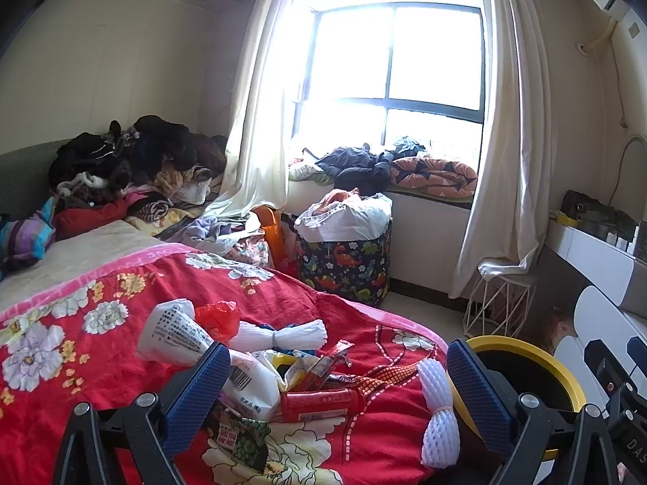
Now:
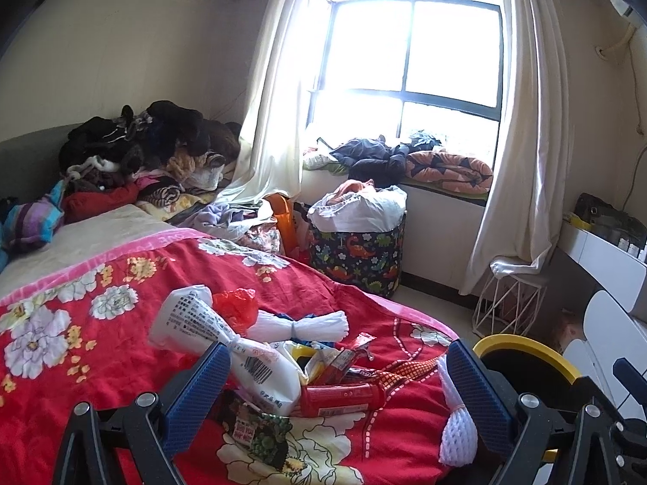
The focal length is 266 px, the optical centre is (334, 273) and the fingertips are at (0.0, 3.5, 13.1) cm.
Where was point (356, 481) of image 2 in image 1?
[335, 482]
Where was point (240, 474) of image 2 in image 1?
[225, 476]
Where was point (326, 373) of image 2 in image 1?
[306, 380]
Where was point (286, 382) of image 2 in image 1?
[265, 389]
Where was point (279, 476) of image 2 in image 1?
[261, 478]
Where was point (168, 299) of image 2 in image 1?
[153, 313]
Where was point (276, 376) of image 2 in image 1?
[255, 383]
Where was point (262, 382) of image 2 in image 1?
[242, 389]
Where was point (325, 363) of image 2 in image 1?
[305, 370]
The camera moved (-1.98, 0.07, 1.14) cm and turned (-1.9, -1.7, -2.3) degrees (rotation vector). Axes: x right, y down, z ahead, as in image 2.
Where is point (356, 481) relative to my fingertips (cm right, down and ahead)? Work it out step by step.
Match in image 1: (335, 482)
Lens distortion: too large to triangulate
Estimated depth ~ 17.7 cm
Right of the camera ~ 1.8 cm
Down from the camera ~ 18.1 cm
Offset = (right, down, depth) - fingertips = (1.8, 18.1, 17.7) - (0.0, 3.5, 13.1) = (1.8, 14.6, 4.6) cm
Would the fingertips close on that exact spot? no
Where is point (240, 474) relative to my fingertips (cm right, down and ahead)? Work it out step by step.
Match in image 1: (225, 476)
Lens distortion: too large to triangulate
Estimated depth ~ 16.7 cm
Right of the camera ~ -8.0 cm
Down from the camera ~ 17.1 cm
Offset = (right, down, depth) - fingertips = (-8.0, 17.1, 16.7) - (0.0, 3.5, 13.1) = (-8.0, 13.6, 3.6) cm
Would the fingertips close on that exact spot? no
